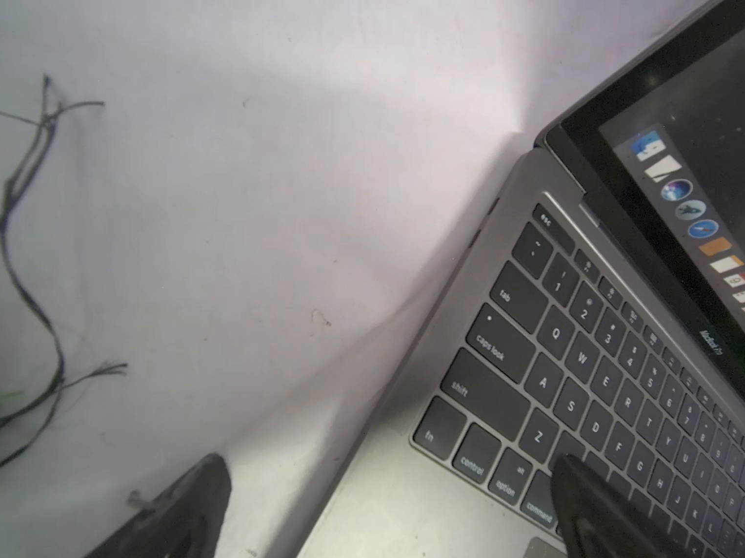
(1) Identify whether the laptop @ <644, 334> is left or right of the gripper in the image.
Solution: For the laptop @ <644, 334>, it's right.
(2) Still short of the laptop @ <644, 334> after the jaws advance 4 centimeters straight ahead?
Solution: Yes.
